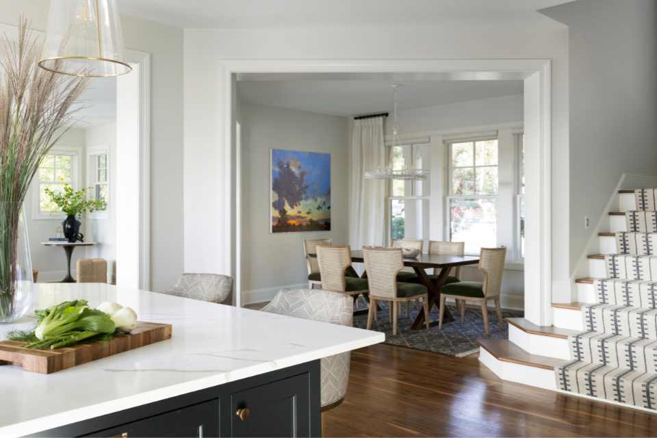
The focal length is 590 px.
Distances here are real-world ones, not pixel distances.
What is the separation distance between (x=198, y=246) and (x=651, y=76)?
16.9 feet

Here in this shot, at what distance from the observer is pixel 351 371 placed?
4684 millimetres

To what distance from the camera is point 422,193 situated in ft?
28.9

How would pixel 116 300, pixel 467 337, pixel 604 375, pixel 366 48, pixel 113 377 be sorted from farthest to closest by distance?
pixel 467 337 > pixel 366 48 > pixel 604 375 > pixel 116 300 > pixel 113 377

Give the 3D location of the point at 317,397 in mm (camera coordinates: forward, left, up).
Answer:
(1757, 34, -533)

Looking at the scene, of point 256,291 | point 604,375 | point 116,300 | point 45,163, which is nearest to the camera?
point 116,300

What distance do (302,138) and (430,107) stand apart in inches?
76.8

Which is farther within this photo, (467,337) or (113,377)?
(467,337)

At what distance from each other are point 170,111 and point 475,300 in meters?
3.57

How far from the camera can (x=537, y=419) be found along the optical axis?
3553 millimetres

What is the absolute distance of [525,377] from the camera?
4285 millimetres

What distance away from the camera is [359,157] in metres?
9.31

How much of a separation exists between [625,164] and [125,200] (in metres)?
4.52

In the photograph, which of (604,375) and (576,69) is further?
(576,69)

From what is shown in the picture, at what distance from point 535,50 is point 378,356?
2.87 m

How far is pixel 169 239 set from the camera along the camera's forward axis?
15.0 ft

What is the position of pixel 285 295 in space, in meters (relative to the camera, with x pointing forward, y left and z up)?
(2.69, 0.20, -0.35)

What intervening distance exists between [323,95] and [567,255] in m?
4.07

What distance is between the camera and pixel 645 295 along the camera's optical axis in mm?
4281

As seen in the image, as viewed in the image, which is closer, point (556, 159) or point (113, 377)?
point (113, 377)

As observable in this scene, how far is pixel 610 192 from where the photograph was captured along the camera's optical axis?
5355 millimetres

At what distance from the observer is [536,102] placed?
4.78 meters

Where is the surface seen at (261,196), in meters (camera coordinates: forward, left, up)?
(8.36, 0.96, 0.32)
